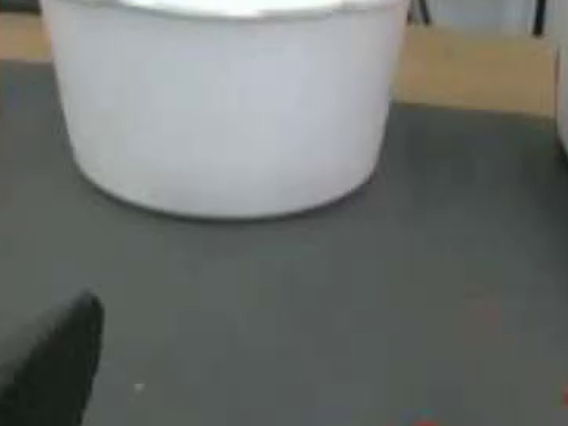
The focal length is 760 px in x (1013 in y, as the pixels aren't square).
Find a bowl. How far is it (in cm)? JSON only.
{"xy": [223, 50], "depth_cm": 35.8}
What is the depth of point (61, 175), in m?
0.439
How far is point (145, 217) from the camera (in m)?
0.402
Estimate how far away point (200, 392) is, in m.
0.283
